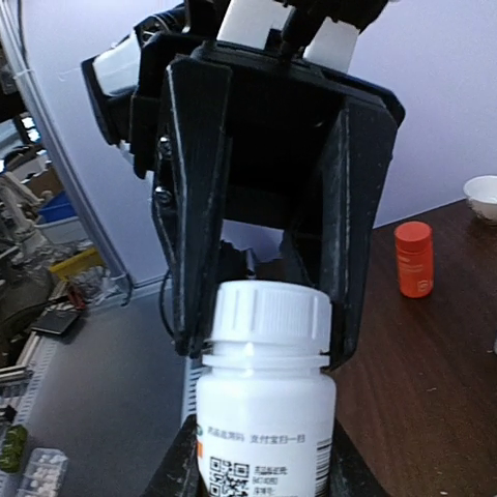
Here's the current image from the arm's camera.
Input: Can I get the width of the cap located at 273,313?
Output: 1.3 cm
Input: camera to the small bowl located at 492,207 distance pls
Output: 53.1 cm
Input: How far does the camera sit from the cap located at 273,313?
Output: 7.0 cm
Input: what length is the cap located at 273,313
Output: 2.5 cm
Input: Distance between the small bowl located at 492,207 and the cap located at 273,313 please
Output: 62.1 cm
